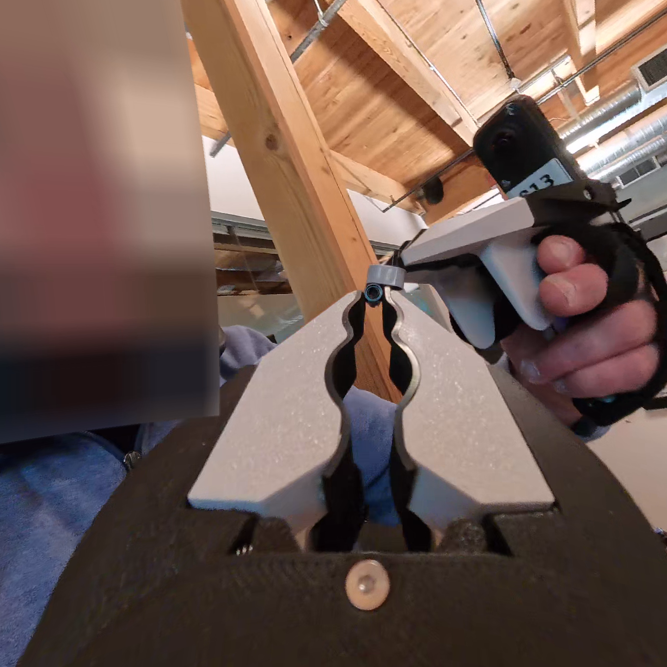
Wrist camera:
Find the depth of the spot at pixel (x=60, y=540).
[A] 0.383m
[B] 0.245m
[B] 0.245m
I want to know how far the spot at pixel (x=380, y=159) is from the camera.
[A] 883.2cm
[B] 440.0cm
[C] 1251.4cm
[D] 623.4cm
[B] 440.0cm
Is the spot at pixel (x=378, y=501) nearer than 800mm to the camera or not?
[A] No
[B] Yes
[B] Yes
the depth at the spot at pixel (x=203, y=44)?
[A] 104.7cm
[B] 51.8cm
[A] 104.7cm
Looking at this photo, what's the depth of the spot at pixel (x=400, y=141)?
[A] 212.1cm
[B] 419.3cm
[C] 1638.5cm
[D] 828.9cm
[B] 419.3cm
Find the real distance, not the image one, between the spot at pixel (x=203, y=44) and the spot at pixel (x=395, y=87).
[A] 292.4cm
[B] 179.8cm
[A] 292.4cm
